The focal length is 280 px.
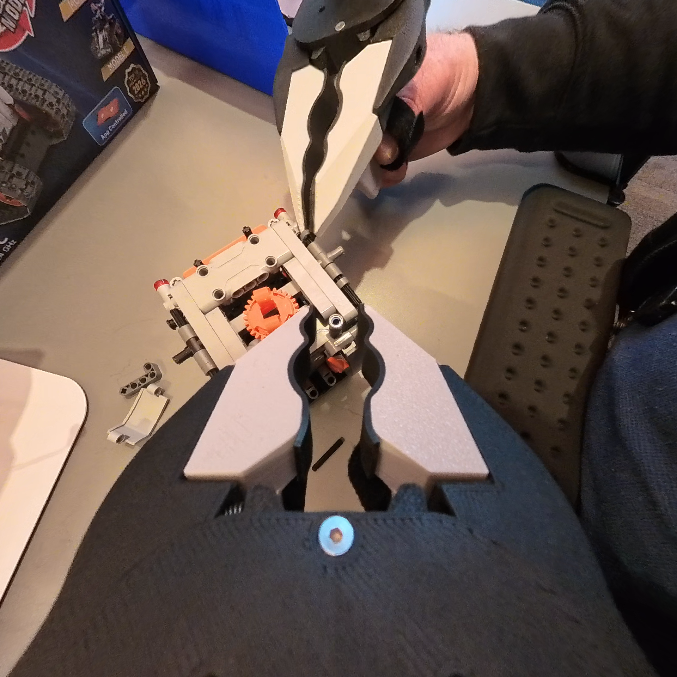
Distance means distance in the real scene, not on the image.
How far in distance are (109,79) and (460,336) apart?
0.40 m

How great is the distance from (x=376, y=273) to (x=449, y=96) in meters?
0.13

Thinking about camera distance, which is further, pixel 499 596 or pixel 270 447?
pixel 270 447

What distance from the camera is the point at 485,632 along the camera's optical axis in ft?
0.13

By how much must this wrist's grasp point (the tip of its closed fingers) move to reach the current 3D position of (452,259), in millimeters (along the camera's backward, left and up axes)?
(-120, -109, 60)

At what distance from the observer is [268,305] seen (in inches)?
5.85

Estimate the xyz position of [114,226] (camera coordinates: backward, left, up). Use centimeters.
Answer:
(-27.1, 21.4, 10.7)

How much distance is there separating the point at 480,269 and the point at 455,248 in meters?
0.03

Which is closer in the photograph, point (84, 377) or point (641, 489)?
point (641, 489)

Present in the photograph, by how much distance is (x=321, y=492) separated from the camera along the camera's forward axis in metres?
0.22

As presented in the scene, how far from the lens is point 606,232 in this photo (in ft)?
0.85

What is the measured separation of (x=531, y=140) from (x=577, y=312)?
5.86 inches

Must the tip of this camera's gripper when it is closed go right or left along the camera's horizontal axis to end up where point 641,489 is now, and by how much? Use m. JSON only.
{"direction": "right", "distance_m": 0.168}

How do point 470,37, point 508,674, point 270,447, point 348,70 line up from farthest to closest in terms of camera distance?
point 470,37 > point 348,70 > point 270,447 > point 508,674

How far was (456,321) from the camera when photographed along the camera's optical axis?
0.844 ft

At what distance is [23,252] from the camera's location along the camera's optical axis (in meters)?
0.26

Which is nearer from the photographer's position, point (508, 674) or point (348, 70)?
point (508, 674)

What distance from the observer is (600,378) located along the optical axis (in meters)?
0.22

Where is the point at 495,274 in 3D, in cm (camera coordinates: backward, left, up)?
(-26.9, -14.9, 6.0)

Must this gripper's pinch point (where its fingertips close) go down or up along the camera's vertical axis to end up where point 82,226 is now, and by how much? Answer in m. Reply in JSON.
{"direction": "up", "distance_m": 0.091}

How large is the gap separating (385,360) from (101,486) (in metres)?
0.26

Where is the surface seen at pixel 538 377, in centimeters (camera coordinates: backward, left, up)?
(-22.6, -16.0, -3.1)

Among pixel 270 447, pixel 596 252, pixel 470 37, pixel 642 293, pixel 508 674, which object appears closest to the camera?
pixel 508 674

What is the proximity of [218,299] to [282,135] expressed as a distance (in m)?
0.11

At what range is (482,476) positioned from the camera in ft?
0.20

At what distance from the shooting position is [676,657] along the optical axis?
5.27 inches

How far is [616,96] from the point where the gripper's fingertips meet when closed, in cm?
26.4
